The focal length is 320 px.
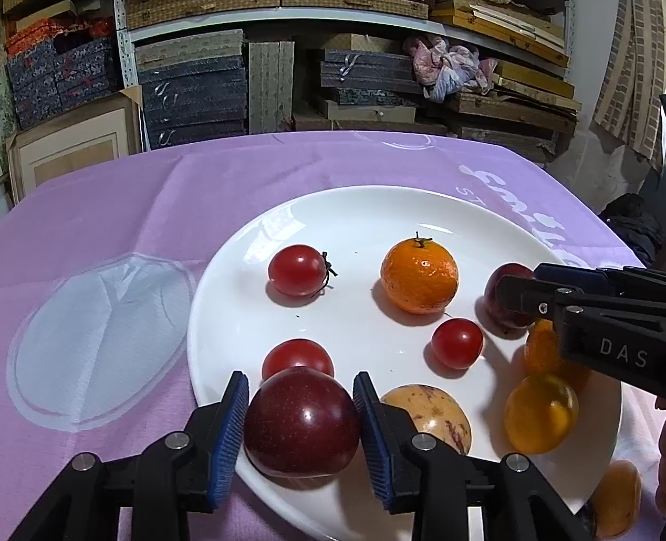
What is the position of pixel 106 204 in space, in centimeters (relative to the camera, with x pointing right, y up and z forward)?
(-27.1, 8.8, 31.7)

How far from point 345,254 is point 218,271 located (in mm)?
96

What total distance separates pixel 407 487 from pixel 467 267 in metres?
0.202

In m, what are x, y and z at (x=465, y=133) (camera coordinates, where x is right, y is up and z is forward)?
(0.550, 0.565, 1.163)

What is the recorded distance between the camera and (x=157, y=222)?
0.281 meters

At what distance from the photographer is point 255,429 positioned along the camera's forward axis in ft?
0.311

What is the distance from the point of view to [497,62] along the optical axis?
101.4 cm

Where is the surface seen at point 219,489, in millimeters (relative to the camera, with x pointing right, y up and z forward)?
(-27, -55, 64)

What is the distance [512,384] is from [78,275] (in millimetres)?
338

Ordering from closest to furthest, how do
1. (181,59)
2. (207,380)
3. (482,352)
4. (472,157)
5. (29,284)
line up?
(207,380), (482,352), (29,284), (472,157), (181,59)

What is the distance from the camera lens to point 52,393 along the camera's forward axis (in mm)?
134

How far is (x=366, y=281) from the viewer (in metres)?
0.216

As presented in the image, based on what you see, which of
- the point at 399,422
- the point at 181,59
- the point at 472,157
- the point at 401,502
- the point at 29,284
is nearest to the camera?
the point at 401,502

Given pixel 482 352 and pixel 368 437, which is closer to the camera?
pixel 368 437

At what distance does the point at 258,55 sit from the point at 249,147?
806 millimetres

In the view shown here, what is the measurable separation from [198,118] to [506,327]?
47.92 inches

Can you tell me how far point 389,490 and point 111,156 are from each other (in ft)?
4.129

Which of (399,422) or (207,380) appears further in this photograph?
(207,380)

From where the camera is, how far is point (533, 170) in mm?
500

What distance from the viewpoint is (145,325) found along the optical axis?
18.4 cm

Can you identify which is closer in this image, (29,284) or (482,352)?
(482,352)

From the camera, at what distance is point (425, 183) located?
37.4cm

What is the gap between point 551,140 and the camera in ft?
4.011
